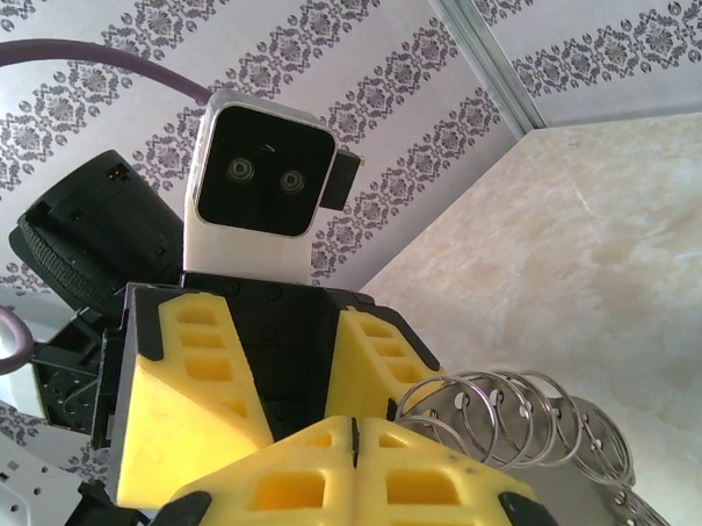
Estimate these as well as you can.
viewer distance to the surface at [221, 260] = 16.7 centimetres
nearest to cam (the surface at [294, 165]|the surface at [288, 24]) = the surface at [294, 165]
line length the surface at [288, 24] to the surface at [221, 260] = 61.5 centimetres
estimated depth of the surface at [190, 307] = 13.2 centimetres
camera-to-surface at [664, 204] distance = 40.6 centimetres
Distance (the surface at [294, 165], the surface at [664, 204]) = 38.9 centimetres
nearest pick (the surface at [79, 273], the surface at [276, 278]) = the surface at [276, 278]
the surface at [276, 278] ↔ the surface at [190, 307] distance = 4.8 centimetres
